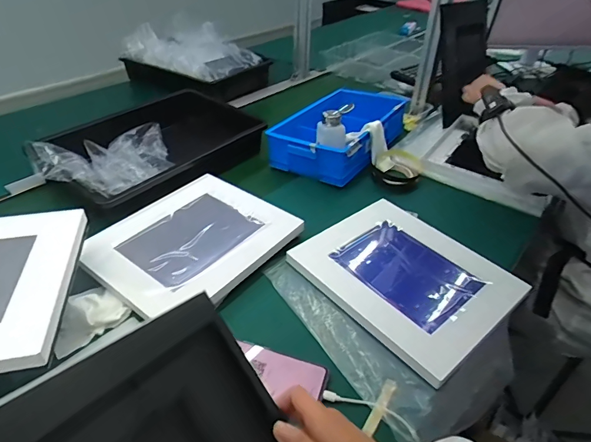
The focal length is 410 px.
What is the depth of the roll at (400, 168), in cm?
89.3
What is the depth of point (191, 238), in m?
0.673
